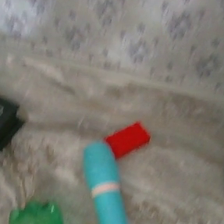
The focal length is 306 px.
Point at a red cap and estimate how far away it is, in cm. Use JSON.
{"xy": [127, 138], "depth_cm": 43.2}
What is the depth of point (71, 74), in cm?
53.4
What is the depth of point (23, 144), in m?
0.45
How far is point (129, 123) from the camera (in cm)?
47.4
